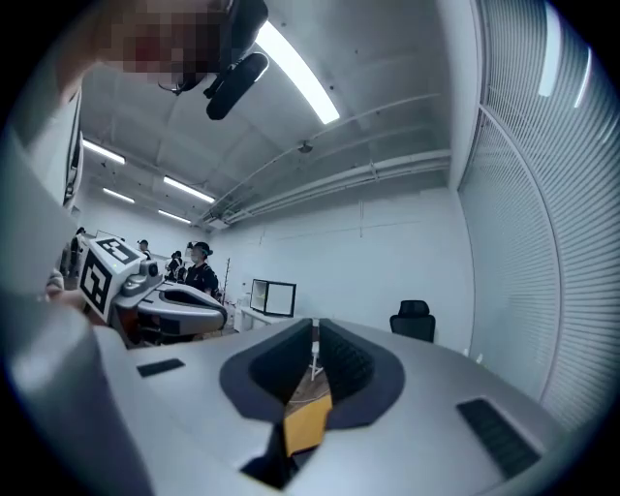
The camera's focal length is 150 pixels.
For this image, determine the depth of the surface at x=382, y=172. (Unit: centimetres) approx. 178.0 cm
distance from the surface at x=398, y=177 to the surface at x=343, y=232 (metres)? approx. 1.330 m
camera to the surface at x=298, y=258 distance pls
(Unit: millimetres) approx. 2766 mm
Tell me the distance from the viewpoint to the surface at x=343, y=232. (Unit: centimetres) approx. 239.5 cm
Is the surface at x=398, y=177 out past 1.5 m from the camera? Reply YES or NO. YES
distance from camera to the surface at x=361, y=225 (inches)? approx. 88.8 in
